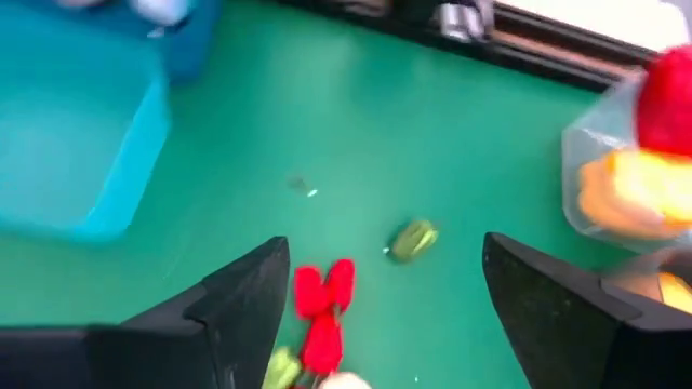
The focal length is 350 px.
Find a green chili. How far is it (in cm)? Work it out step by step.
Position in the image: (412, 240)
Edges: (397, 257), (431, 224)
Size in the image = √((431 - 397)² + (257 - 224)²) = 47 px
Physical size ≈ 3.9 cm
Distance = focal length · physical size / size in the image = 350 · 3.9 / 47 = 29.0 cm
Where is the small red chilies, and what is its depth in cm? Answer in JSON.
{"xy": [321, 308], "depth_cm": 25.5}
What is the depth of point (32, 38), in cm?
23.6
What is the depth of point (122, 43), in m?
0.225
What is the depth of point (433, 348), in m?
0.275
